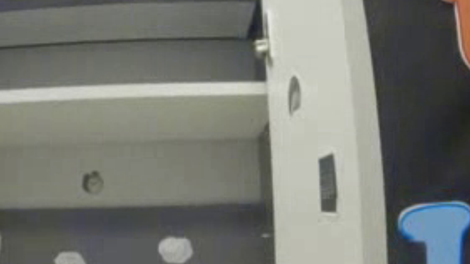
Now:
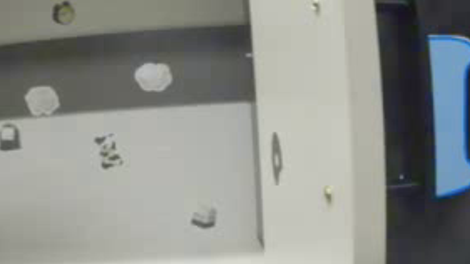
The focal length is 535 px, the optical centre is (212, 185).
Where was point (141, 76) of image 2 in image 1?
[164, 248]
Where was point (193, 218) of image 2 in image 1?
out of view
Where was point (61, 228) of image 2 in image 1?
out of view
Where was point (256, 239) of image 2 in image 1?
out of view
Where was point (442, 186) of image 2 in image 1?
out of view
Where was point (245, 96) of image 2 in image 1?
out of view
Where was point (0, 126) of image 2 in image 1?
out of view
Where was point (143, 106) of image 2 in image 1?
out of view
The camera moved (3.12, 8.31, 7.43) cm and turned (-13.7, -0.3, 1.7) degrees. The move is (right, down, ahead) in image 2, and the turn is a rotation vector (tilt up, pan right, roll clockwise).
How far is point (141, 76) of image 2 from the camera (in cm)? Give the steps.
Match in image 1: (164, 248)
Lens distortion: too large to triangulate
Depth ~ 71.1 cm
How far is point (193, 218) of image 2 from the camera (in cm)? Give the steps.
Match in image 1: out of view, so can't triangulate
Depth ~ 74.9 cm
